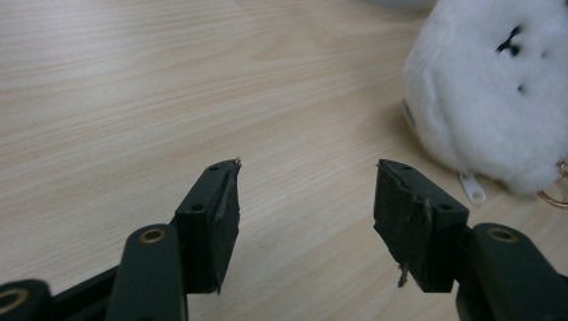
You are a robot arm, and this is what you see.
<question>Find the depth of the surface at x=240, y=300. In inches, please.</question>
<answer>4.7</answer>
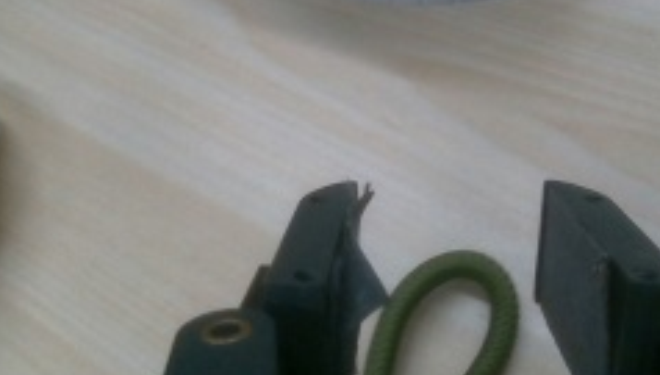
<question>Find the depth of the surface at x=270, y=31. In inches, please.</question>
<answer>8.3</answer>
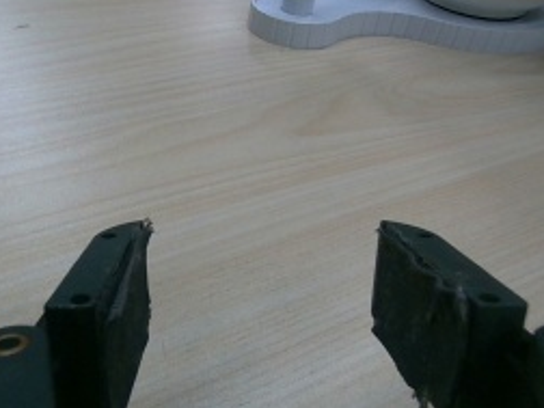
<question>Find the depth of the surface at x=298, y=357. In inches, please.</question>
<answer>5.2</answer>
